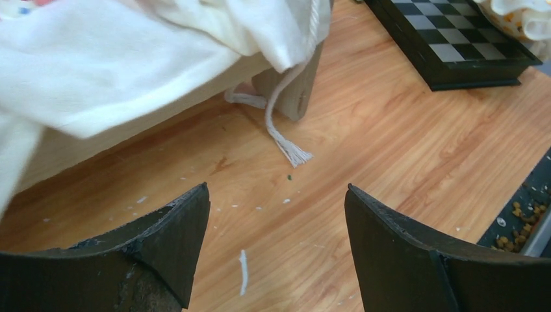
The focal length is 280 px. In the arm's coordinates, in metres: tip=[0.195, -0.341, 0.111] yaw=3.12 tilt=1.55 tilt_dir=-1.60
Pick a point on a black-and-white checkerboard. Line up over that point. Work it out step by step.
Black-and-white checkerboard: at (462, 37)
Going straight down, the gripper lands at: (265, 255)
Gap right in the image ≈ 0.268 m
Gap up in the image ≈ 0.302 m
Image right, in the arm's axes = (cos(yaw), sin(yaw)) = (cos(3.12), sin(3.12)) = (-1.000, 0.022)
Image up, in the arm's axes = (-sin(yaw), cos(yaw)) = (-0.022, -1.000)
Move = gap right × image right + gap up × image up = 0.268 × (-1.000, 0.022) + 0.302 × (-0.022, -1.000) = (-0.275, -0.296) m
Target = tip + move = (0.195, -0.341) + (-0.275, -0.296) = (-0.080, -0.637) m
Length of the move = √((-0.275)² + (-0.296)²) = 0.404 m
Lined up already (within 0.02 m)? 0.404 ≥ 0.02, so no
